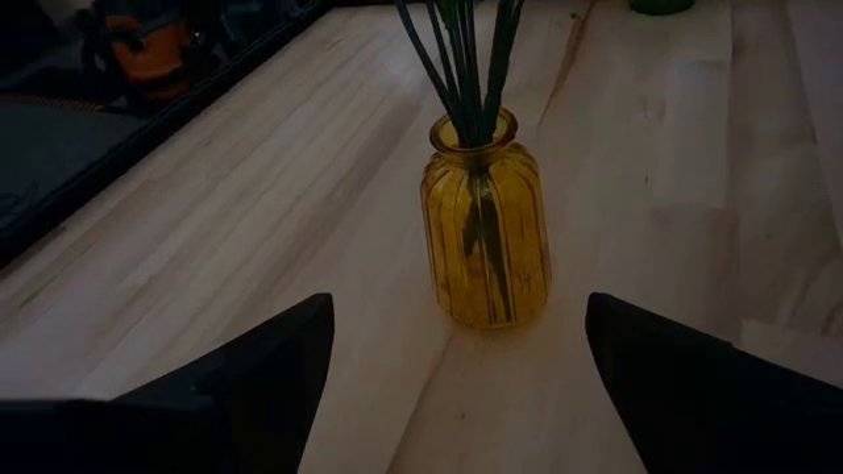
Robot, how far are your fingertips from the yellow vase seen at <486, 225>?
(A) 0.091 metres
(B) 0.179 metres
(A) 0.091 metres
